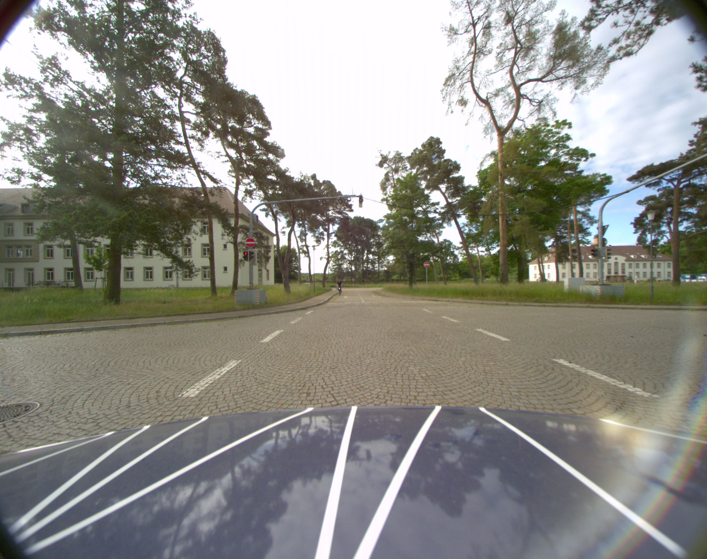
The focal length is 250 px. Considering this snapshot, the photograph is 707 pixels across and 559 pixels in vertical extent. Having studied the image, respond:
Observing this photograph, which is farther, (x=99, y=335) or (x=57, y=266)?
(x=57, y=266)

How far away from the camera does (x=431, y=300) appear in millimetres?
20985

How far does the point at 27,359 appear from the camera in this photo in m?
5.65

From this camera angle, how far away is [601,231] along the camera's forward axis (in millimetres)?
15839

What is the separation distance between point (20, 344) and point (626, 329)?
18744 millimetres

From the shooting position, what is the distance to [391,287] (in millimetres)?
36651

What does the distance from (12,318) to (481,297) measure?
25336 millimetres

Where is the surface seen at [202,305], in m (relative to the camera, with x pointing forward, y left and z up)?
(15.61, 9.60, -1.46)

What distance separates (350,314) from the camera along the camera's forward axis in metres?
12.2

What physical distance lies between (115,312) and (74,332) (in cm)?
431

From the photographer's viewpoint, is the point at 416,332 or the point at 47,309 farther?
the point at 47,309

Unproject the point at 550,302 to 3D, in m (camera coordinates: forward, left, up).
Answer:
(16.39, -12.89, -1.29)

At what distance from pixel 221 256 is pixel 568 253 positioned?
7063 cm

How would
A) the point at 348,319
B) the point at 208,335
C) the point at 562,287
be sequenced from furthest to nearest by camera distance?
the point at 562,287 > the point at 348,319 > the point at 208,335

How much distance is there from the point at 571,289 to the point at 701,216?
12.7 m

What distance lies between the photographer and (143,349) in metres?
6.35

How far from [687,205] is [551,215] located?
10.3 meters

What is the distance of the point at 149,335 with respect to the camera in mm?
8174

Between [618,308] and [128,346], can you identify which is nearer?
[128,346]

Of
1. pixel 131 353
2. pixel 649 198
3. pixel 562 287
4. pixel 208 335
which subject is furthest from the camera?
pixel 649 198

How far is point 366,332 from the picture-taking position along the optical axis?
26.5 feet

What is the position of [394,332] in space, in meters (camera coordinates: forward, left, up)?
(8.04, -1.29, -1.62)

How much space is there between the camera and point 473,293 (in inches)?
784
